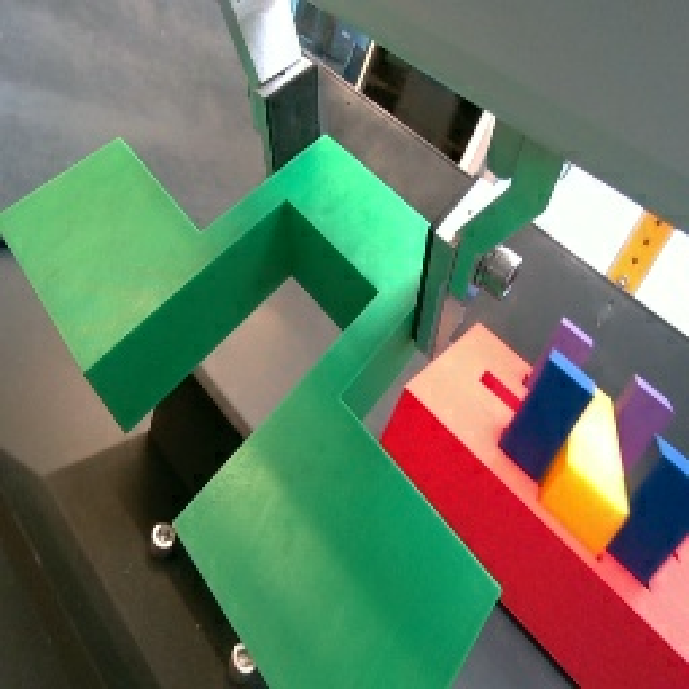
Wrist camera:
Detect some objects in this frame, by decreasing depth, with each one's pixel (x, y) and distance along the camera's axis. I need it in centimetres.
1. yellow block: [649, 235], 50.7 cm
2. purple block: [577, 345], 36.9 cm
3. purple block: [641, 413], 34.9 cm
4. blue block: [558, 396], 25.8 cm
5. yellow block: [585, 488], 23.9 cm
6. blue block: [658, 523], 23.9 cm
7. red block: [601, 625], 23.2 cm

